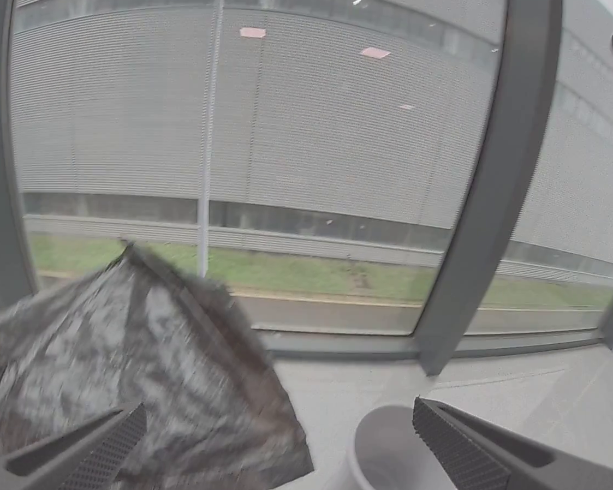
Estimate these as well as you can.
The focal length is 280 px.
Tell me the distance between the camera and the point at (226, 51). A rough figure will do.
583 millimeters
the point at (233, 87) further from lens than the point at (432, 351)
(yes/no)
No
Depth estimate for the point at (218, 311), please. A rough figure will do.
259 millimeters
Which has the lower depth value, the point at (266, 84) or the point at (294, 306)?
The point at (266, 84)
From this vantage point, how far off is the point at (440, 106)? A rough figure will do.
704 millimeters
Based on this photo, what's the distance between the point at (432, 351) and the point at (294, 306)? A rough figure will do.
496 millimeters
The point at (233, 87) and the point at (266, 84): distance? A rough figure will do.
79 millimeters
